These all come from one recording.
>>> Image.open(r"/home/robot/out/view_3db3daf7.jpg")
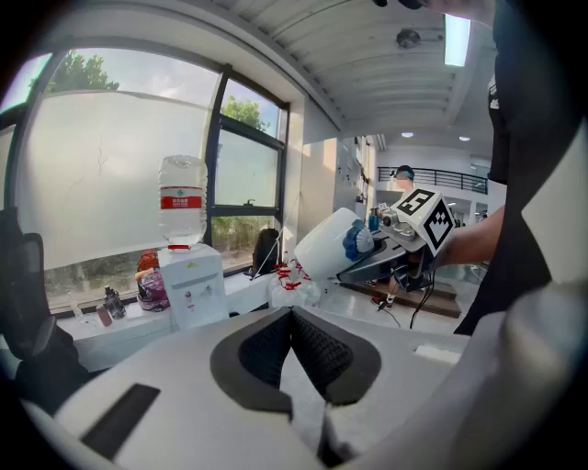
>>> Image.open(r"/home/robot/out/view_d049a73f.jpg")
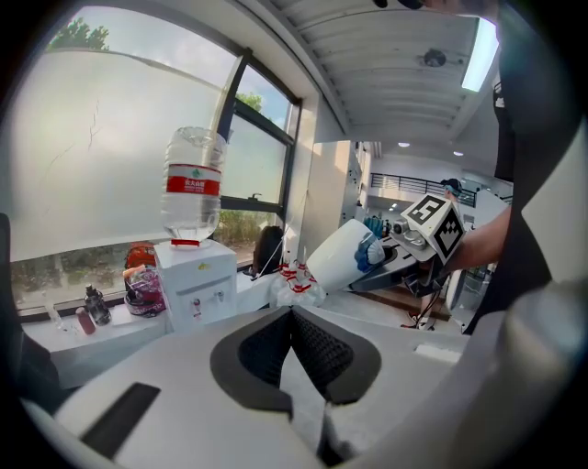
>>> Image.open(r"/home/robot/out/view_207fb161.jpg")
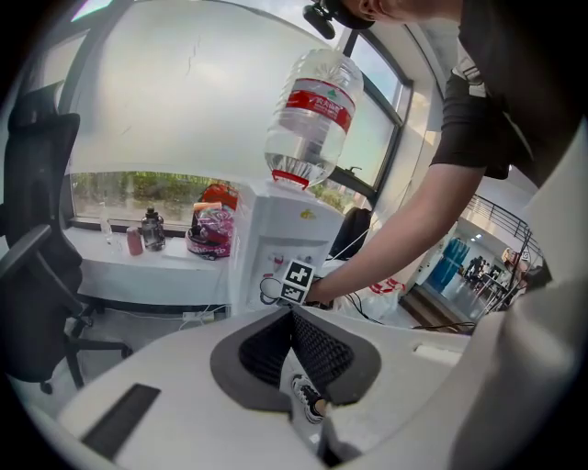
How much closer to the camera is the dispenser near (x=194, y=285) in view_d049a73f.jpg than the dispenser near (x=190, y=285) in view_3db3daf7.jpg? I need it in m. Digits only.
0.14
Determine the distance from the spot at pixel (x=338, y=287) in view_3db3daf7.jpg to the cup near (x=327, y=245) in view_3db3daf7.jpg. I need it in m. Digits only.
2.06
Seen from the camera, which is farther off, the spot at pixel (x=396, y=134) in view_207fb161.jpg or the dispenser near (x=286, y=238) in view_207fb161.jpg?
spot at pixel (x=396, y=134) in view_207fb161.jpg
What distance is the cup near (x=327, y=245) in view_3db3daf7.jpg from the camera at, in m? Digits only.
0.17
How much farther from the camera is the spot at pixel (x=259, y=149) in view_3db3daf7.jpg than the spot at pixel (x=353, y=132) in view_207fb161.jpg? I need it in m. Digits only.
0.49
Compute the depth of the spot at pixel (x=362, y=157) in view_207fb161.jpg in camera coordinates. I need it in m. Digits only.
1.09
